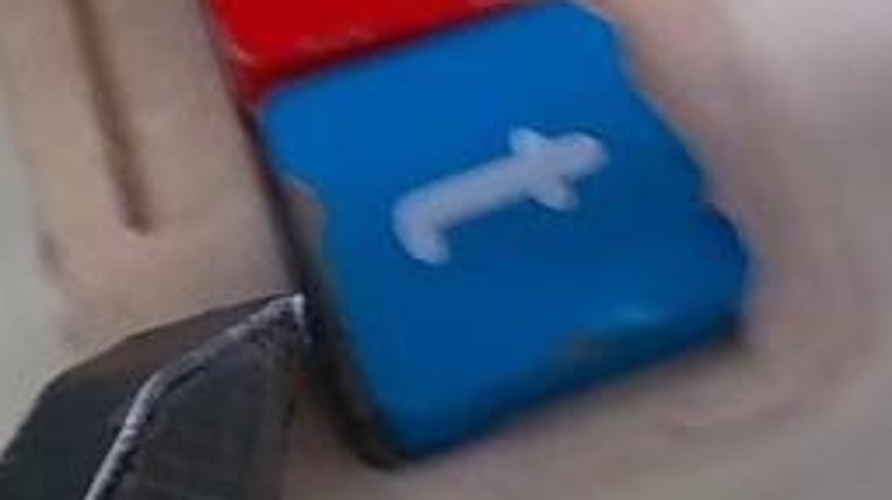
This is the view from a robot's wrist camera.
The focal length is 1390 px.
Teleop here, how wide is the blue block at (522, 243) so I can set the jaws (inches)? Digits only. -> 1.2
